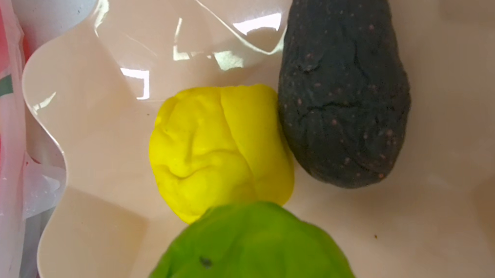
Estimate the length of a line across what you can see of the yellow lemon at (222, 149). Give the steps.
True span ≈ 5.9 cm
Endpoints: (150, 163), (283, 138)
Span in the image = √((283 − 150)² + (163 − 138)²) = 135 px
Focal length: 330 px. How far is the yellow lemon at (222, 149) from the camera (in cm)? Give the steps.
Depth = focal length × true span ÷ span in the image = 330 × 5.9 ÷ 135 = 14.4 cm
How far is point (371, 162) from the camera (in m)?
0.123
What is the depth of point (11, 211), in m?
0.222
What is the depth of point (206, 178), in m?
0.133
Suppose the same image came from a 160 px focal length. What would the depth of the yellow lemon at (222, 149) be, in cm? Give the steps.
Depth = focal length × true span ÷ span in the image = 160 × 5.9 ÷ 135 = 7.0 cm
